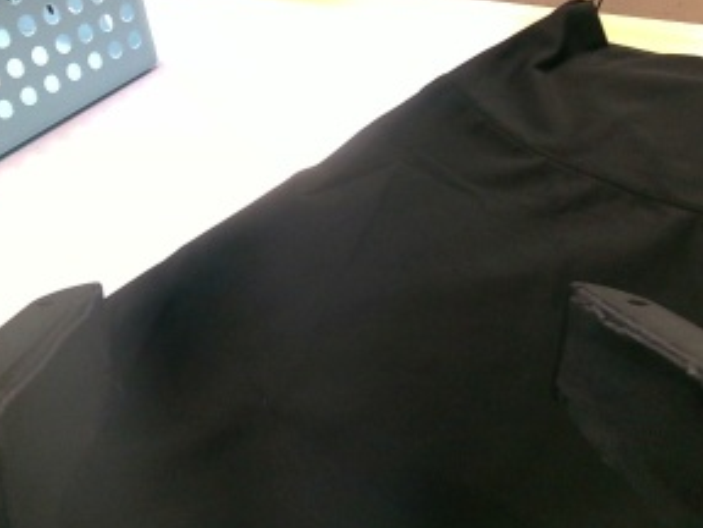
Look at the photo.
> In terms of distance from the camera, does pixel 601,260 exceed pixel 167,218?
no
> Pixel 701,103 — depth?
25.8 centimetres
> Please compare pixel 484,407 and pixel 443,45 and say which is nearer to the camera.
pixel 484,407
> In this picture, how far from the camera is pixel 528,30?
29.3 centimetres
